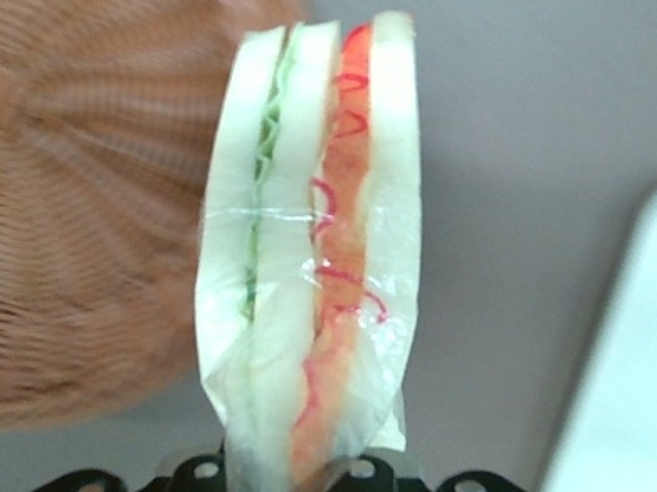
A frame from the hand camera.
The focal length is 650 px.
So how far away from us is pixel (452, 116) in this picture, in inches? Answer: Approximately 12.2 inches
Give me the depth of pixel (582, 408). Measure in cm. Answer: Approximately 35.1 centimeters
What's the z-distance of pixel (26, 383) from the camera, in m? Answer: Approximately 0.308 meters
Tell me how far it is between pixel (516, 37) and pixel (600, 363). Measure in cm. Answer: Approximately 17.5 centimeters
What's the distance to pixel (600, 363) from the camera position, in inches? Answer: Approximately 13.5 inches
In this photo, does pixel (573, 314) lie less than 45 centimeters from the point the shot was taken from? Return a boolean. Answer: True
